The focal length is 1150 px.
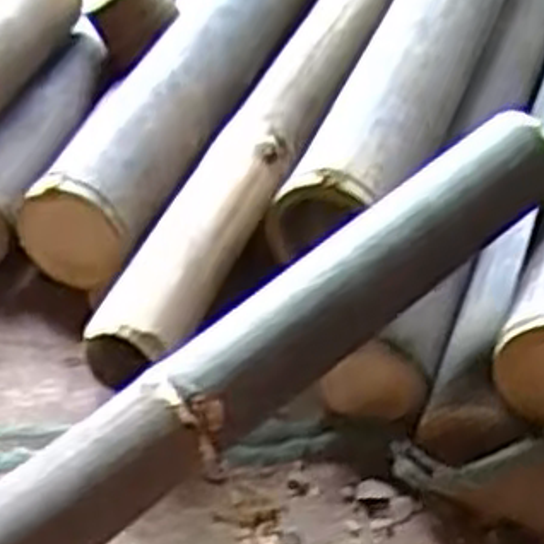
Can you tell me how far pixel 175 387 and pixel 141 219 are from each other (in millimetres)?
168

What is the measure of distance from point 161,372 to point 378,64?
31.7 cm

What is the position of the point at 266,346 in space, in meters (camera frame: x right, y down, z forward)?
(-0.003, 0.039, 0.604)

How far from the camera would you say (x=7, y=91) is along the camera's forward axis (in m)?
0.892

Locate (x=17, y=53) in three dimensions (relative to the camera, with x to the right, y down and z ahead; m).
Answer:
(-0.197, -0.169, 0.883)

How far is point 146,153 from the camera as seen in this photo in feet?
2.408

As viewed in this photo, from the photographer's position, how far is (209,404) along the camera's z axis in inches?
23.33

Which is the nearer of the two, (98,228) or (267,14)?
(98,228)

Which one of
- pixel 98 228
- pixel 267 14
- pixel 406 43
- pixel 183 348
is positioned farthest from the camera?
pixel 267 14

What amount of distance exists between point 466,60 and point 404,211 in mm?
245

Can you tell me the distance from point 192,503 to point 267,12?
40.8cm

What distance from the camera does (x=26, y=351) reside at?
0.794 metres

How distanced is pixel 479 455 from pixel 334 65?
0.310 m

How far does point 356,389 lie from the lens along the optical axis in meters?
0.722

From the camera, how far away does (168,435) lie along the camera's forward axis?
0.579 m

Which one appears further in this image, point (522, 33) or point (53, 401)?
point (522, 33)

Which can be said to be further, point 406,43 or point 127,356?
point 406,43

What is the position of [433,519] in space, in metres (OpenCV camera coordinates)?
(0.095, 0.145, 0.682)

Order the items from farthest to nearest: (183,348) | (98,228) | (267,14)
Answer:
(267,14) → (98,228) → (183,348)

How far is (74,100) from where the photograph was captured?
36.63 inches

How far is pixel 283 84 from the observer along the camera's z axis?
32.53 inches

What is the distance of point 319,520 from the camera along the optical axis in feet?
2.238

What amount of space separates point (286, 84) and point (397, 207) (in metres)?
0.185
